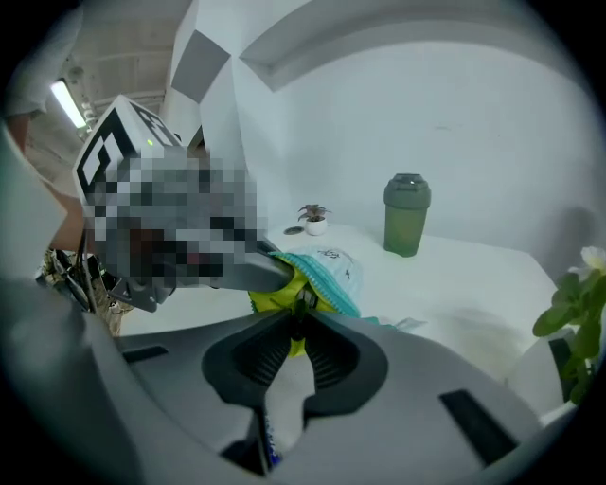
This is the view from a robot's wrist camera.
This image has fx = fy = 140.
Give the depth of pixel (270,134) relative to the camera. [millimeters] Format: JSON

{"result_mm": 505}

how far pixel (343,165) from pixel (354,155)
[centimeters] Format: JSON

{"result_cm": 5.1}

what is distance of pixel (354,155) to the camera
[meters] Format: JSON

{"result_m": 0.417}

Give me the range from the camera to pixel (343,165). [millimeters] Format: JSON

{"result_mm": 454}

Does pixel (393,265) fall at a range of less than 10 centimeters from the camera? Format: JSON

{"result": false}

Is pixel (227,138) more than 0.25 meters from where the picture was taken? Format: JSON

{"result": true}

